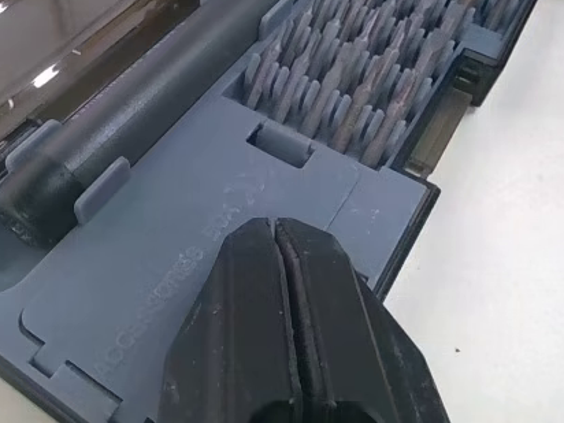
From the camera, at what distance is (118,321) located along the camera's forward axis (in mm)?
92

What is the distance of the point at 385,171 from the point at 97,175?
0.06m

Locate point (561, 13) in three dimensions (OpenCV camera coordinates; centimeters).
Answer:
(9.0, -6.4, 18.0)

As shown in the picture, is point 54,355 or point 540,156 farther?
point 540,156

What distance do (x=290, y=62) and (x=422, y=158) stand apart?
0.04m

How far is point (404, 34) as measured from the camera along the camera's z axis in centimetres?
13.9

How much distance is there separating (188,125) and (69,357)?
56 millimetres

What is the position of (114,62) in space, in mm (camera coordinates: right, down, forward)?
(-44, -40, 138)

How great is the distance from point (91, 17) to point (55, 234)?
0.09m

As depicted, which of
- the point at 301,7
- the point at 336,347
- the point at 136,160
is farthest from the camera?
the point at 301,7

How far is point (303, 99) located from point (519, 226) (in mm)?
59

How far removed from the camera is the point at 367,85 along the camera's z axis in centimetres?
12.7

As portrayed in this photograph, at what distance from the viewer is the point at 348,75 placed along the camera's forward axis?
0.13 m

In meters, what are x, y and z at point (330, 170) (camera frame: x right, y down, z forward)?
(0.010, -0.009, 0.118)

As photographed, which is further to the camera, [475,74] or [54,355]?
[475,74]

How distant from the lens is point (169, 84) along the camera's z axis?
115mm

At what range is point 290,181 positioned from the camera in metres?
0.12

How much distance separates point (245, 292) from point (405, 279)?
0.192 ft

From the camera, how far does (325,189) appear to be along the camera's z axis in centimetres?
11.5

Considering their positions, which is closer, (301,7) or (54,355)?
(54,355)

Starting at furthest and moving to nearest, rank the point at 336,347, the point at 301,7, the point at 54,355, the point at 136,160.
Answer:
the point at 301,7
the point at 136,160
the point at 54,355
the point at 336,347

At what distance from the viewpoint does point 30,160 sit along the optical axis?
0.320 feet

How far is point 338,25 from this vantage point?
0.452 ft
